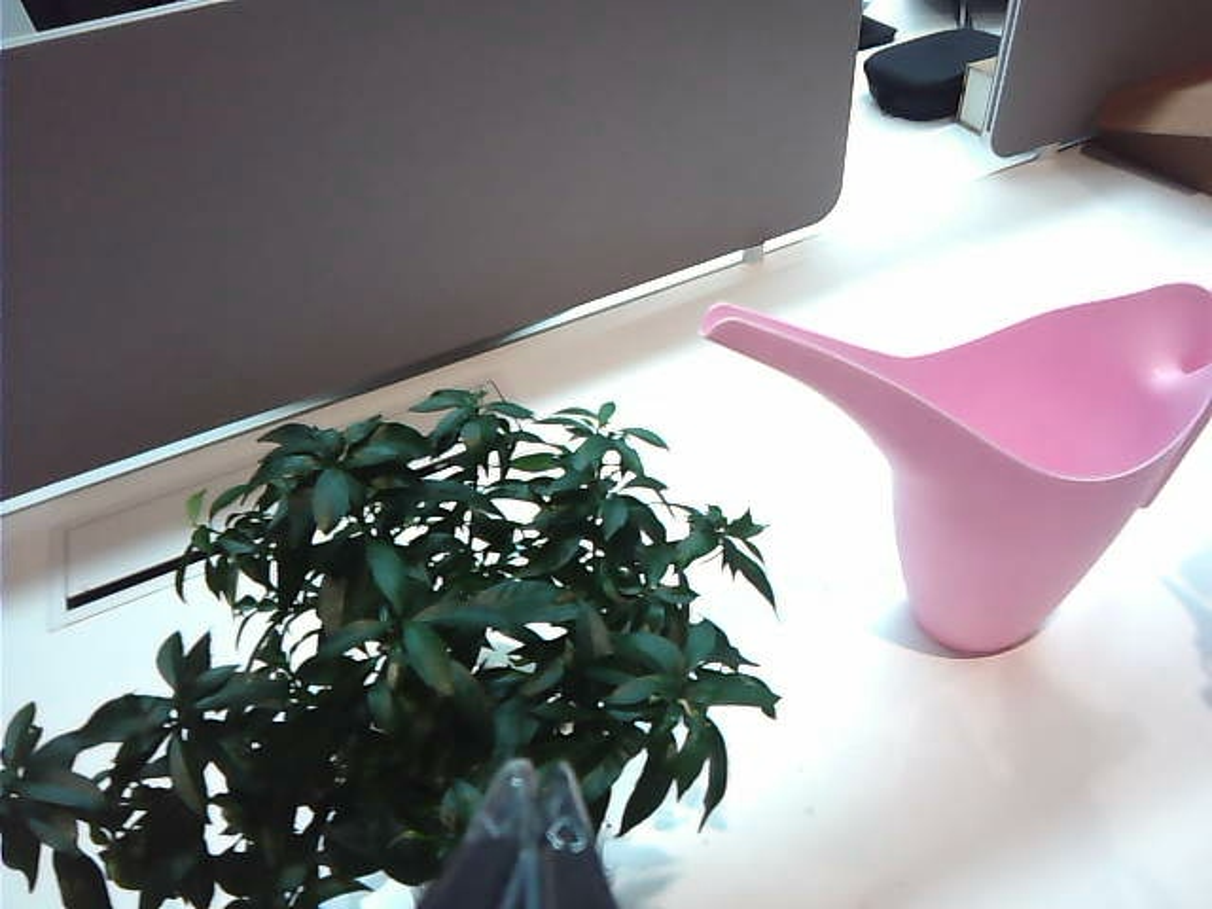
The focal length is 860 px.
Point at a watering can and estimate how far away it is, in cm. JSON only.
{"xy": [1025, 436], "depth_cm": 51.4}
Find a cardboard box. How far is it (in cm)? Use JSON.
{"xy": [1156, 124], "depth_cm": 93.7}
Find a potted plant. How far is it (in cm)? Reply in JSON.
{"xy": [550, 567], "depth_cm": 28.7}
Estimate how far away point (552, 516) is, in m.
0.30
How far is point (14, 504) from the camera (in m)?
0.74
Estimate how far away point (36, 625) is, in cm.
65.2
